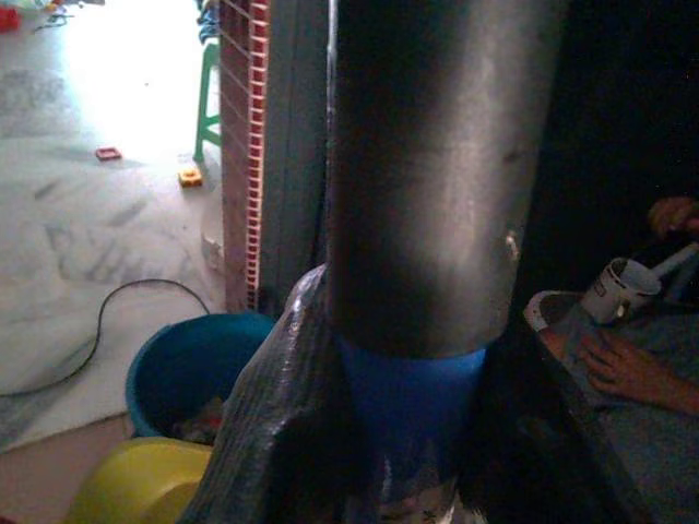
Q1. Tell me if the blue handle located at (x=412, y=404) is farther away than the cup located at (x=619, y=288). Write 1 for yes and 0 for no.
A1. 0

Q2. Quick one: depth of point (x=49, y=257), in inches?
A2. about 45.1 inches

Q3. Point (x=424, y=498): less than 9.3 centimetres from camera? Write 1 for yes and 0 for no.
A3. 1

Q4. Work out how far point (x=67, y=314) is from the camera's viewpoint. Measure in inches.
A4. about 40.0 inches

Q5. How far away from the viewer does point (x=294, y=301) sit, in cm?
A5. about 7.5 centimetres

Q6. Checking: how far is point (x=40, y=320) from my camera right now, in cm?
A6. about 99.5 centimetres

